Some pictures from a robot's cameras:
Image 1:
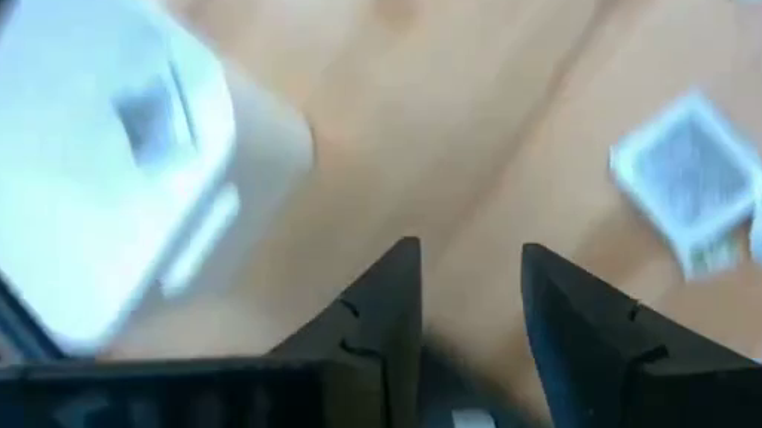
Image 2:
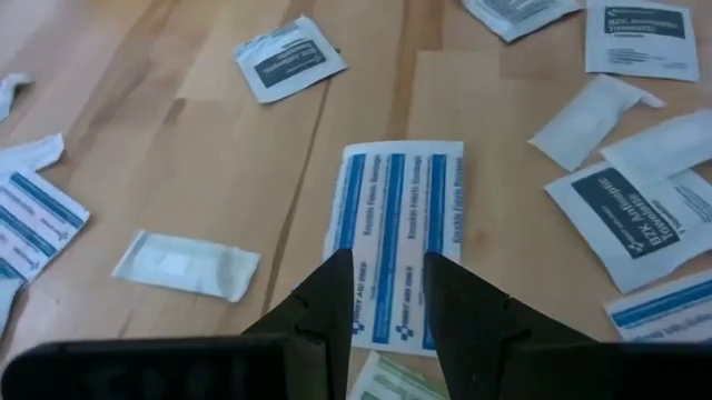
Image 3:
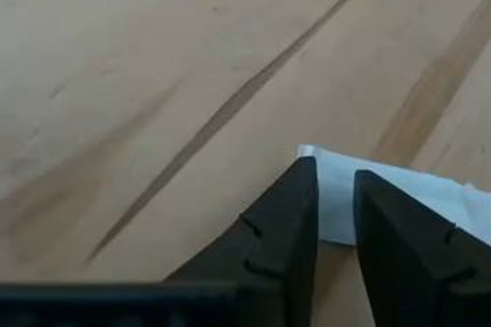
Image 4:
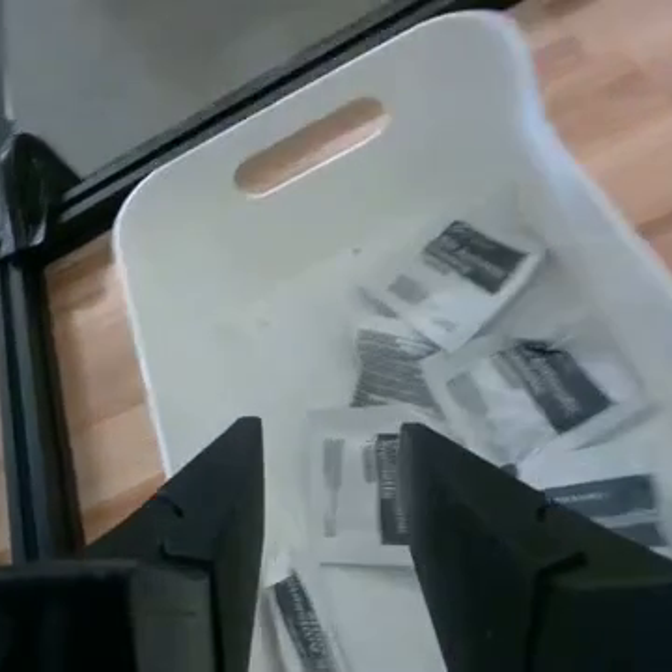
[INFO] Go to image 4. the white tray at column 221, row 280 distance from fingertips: 13cm
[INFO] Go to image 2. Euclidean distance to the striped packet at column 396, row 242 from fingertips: 4cm
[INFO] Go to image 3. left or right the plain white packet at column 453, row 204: right
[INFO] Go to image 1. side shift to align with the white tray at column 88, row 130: 23cm left
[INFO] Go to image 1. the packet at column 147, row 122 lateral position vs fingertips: 18cm left
